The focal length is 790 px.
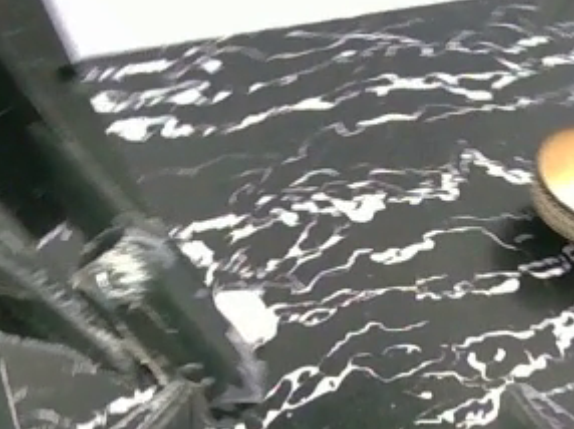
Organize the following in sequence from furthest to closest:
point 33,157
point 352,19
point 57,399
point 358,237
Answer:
point 352,19 > point 358,237 > point 57,399 > point 33,157

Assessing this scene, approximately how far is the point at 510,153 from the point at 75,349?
54.0 cm

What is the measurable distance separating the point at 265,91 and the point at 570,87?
30.2 cm

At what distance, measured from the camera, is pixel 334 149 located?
68.0cm

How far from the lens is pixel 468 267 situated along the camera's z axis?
1.992 feet

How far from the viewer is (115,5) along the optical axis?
0.75 meters

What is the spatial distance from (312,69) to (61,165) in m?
0.53

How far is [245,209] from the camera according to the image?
628 millimetres

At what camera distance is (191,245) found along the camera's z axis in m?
0.60

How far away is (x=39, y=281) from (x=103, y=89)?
507 millimetres

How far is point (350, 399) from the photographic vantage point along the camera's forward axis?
20.55 inches

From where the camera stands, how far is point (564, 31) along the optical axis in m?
0.83

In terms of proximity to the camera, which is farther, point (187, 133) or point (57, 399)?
point (187, 133)

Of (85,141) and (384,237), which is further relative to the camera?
(384,237)

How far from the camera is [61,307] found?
22.3 centimetres

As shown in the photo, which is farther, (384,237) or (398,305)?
(384,237)

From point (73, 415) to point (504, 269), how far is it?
13.25 inches

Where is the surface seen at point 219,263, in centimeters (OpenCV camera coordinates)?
(-4.9, 3.7, 59.0)

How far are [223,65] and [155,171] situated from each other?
0.484 feet

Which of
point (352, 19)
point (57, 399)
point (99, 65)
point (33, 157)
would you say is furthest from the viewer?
point (352, 19)

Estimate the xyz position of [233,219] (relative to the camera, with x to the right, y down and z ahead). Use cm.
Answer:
(-4.0, 0.5, 62.0)

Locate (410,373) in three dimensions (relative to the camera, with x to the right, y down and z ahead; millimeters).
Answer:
(86, 112, 539)

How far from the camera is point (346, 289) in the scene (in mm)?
584
